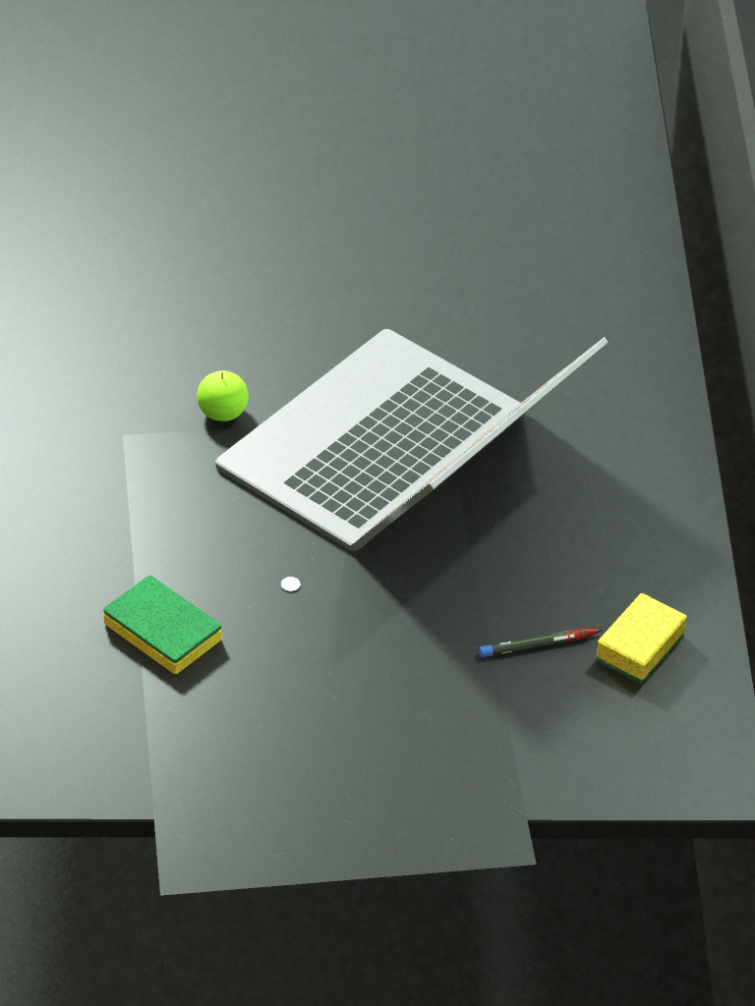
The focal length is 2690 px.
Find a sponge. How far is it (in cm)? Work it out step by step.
Location: (162, 624)
Opposite edges: (122, 595), (203, 653)
Size in pixels = sqrt((203 - 122)**2 + (653 - 595)**2) = 100 px
Physical size ~ 11.3 cm
Distance from the camera = focal length * physical size / size in pixels = 2690 * 11.3 / 100 = 304.0 cm
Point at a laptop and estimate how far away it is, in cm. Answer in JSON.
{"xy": [375, 437], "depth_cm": 311.9}
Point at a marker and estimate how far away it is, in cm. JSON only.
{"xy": [536, 642], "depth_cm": 290.0}
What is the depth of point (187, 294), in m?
3.31
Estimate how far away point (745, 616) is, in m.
3.35
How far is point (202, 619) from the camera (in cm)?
289.1
